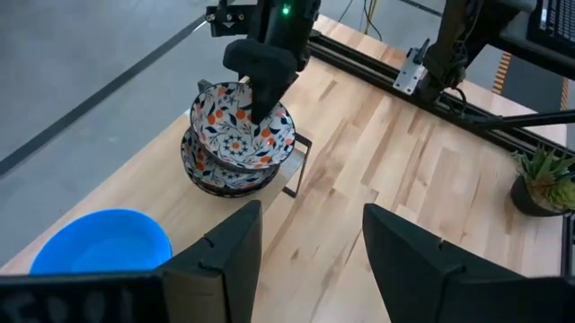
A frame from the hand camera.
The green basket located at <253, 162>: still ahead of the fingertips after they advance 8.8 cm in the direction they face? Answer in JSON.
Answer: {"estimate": null}
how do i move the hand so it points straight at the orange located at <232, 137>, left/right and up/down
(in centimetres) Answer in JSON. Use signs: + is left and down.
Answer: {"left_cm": null, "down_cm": null}
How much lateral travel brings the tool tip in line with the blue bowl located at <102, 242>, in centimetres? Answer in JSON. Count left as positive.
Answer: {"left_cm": 21.8}
